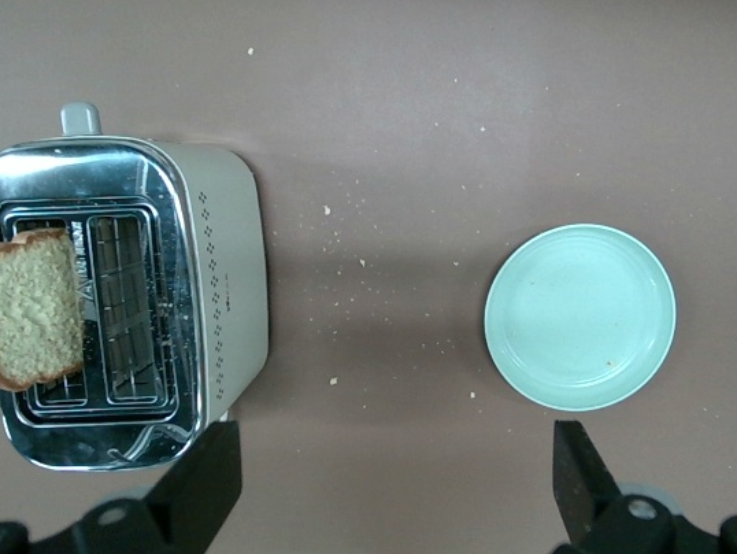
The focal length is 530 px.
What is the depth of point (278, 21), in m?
0.531
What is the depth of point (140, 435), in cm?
39.1
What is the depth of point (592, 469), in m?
0.120
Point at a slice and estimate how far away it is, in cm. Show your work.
Pixel: (36, 320)
Edges: (36, 231), (36, 381)
Apparent size = 381 - 231 = 150 px
Physical size ~ 10.4 cm
Distance = focal length * physical size / apparent size = 530 * 10.4 / 150 = 36.7 cm
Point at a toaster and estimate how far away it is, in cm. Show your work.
Pixel: (160, 217)
Edges: (121, 138), (139, 466)
Apparent size = sqrt((139 - 121)**2 + (466 - 138)**2) = 328 px
Physical size ~ 24.3 cm
Distance = focal length * physical size / apparent size = 530 * 24.3 / 328 = 39.3 cm
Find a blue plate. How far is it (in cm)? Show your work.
Pixel: (581, 310)
Edges: (485, 317), (674, 317)
Apparent size = 674 - 485 = 189 px
Physical size ~ 19.8 cm
Distance = focal length * physical size / apparent size = 530 * 19.8 / 189 = 55.5 cm
